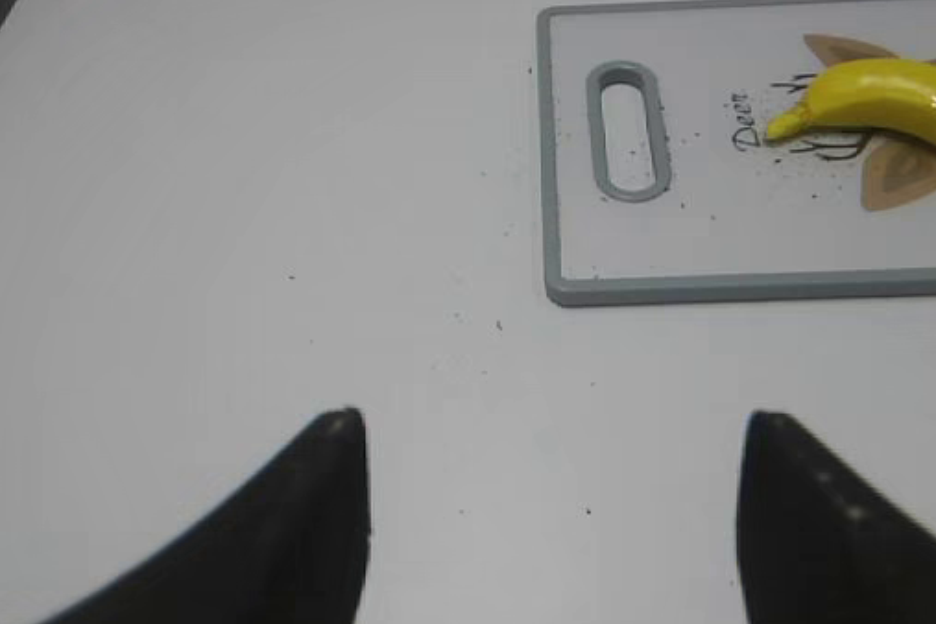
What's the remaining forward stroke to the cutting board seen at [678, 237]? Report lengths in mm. 313 mm in the pointing direction.
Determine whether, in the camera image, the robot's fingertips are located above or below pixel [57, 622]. The robot's fingertips appear above pixel [57, 622] in the camera image.
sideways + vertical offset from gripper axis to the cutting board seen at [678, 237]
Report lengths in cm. It's 6.5 cm to the right and 8.2 cm down.
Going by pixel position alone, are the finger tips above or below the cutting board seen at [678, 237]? The finger tips appear below the cutting board seen at [678, 237] in the photo.
